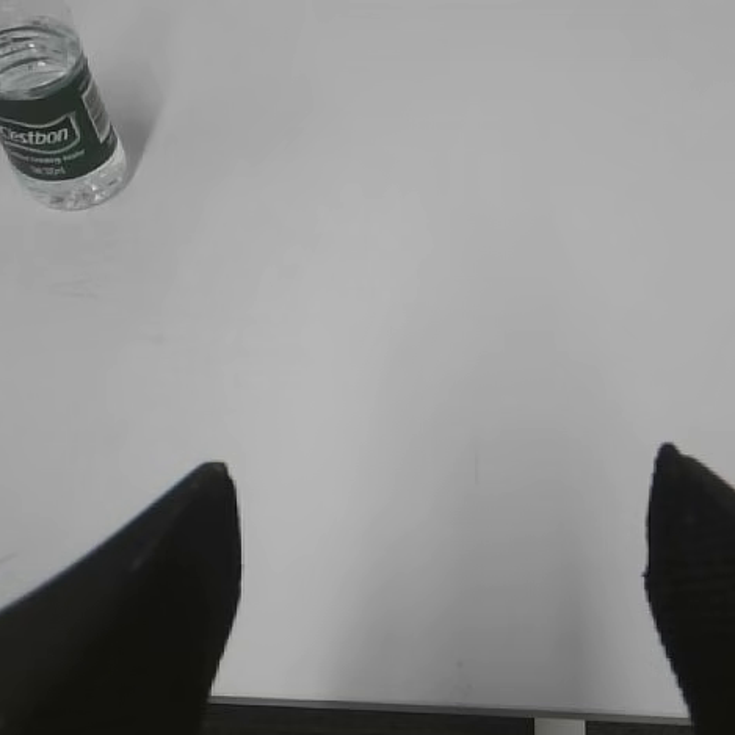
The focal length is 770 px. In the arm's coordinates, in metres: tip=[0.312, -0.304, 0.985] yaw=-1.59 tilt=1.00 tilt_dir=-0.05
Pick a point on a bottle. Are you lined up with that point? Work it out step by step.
Bottle: at (46, 112)
Spot straight below the gripper: (406, 710)
Offset right in the image ~ -0.182 m
Offset up in the image ~ 0.262 m
Image right, in the arm's axes = (cos(yaw), sin(yaw)) = (cos(-1.59), sin(-1.59)) = (-0.019, -1.000)
Image up, in the arm's axes = (-sin(yaw), cos(yaw)) = (1.000, -0.019)
Move = offset right * image right + offset up * image up = -0.182 * (-0.019, -1.000) + 0.262 * (1.000, -0.019) = (0.265, 0.177) m
New position = tip + move = (0.312, -0.304) + (0.265, 0.177) = (0.577, -0.127) m
Distance to move = sqrt(0.265**2 + 0.177**2) = 0.319 m
Lined up (within 0.02 m)? 0.319 >= 0.02, so no
